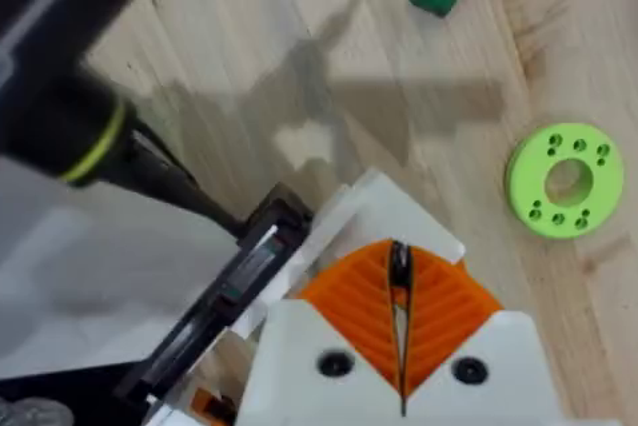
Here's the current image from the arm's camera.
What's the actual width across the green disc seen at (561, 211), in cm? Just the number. 9.0
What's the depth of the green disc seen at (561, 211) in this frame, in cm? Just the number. 37.4
